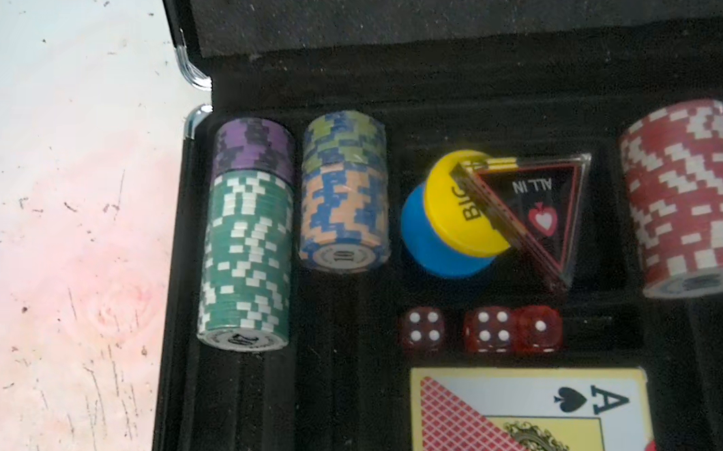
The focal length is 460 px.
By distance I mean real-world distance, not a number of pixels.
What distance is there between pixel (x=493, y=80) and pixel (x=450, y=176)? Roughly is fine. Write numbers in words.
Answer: Five centimetres
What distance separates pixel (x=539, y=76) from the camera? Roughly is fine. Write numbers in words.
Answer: Twenty-four centimetres
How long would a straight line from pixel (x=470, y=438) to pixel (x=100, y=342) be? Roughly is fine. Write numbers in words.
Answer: Eighteen centimetres
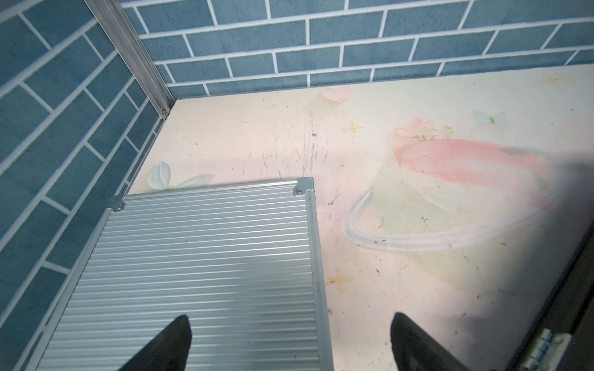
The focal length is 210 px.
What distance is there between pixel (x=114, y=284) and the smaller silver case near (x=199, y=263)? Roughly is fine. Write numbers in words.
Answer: Nine centimetres
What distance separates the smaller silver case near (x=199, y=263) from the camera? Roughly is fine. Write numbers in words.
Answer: Twenty-two centimetres
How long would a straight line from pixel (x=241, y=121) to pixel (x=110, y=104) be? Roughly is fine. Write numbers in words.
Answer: Twenty-one centimetres
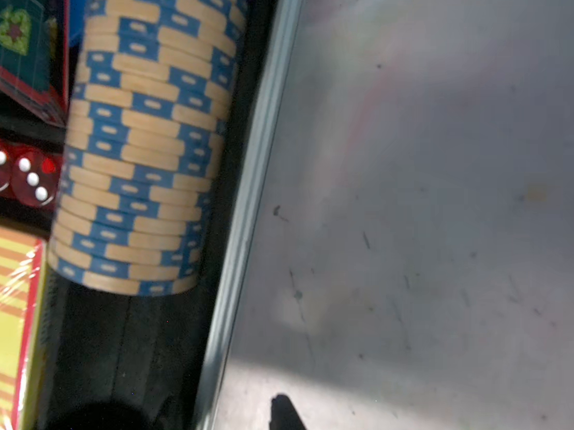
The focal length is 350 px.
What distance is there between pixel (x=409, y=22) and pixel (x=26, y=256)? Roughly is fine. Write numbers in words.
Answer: Thirteen centimetres
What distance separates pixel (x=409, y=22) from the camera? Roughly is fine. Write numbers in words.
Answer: Eleven centimetres
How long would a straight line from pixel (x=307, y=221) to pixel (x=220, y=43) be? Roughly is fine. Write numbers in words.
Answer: Six centimetres
